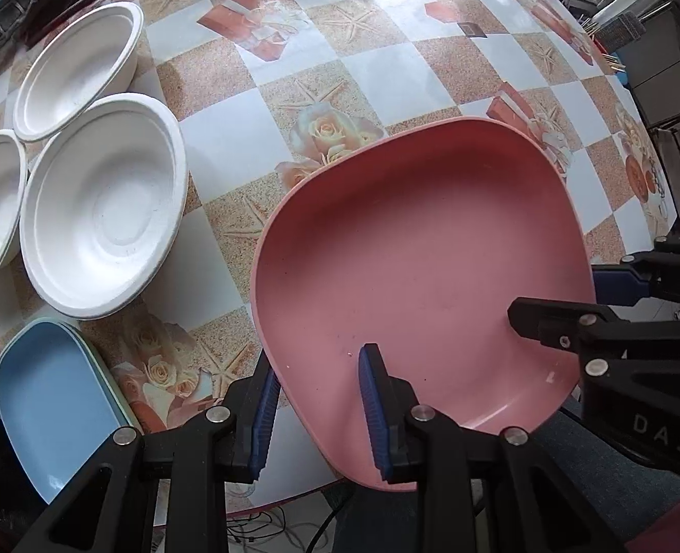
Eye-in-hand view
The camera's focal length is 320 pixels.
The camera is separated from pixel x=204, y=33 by 179 mm.
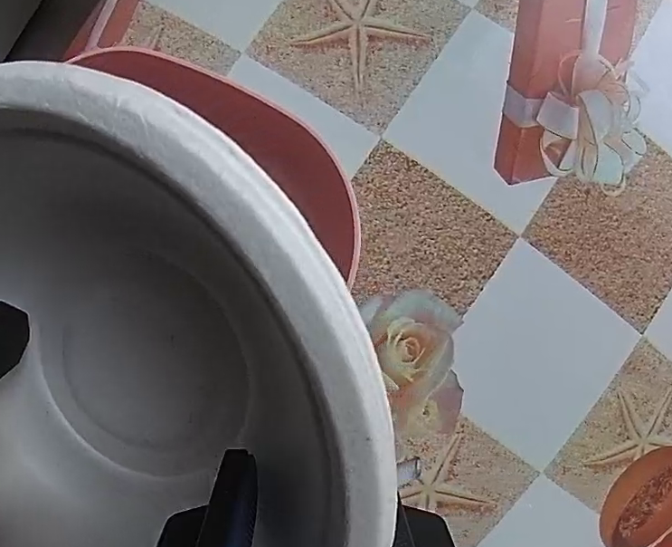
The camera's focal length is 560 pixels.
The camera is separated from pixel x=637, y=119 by 197 mm.
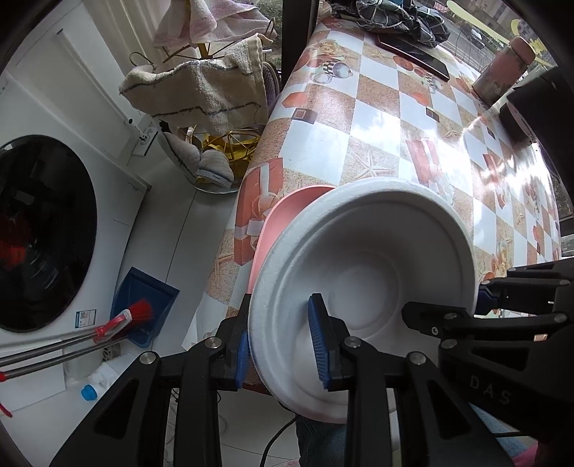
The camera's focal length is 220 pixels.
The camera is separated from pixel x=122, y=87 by 251 mm.
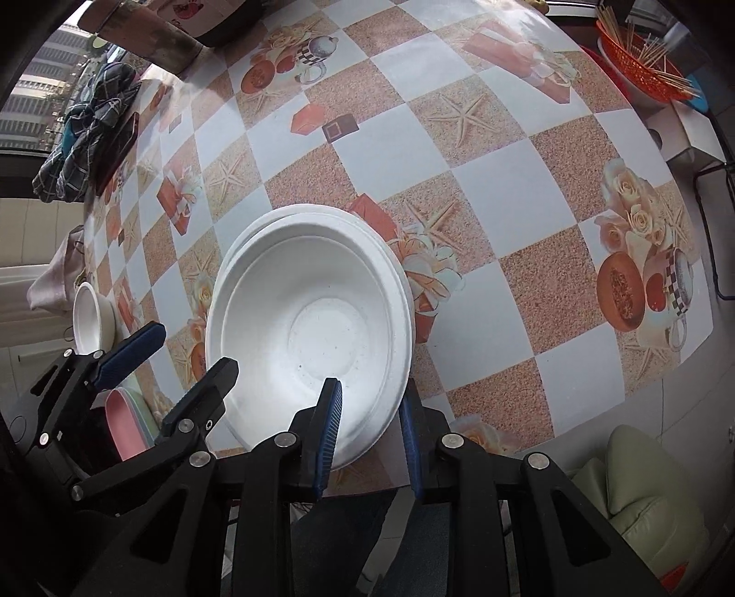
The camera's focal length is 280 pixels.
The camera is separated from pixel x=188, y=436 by 85 mm.
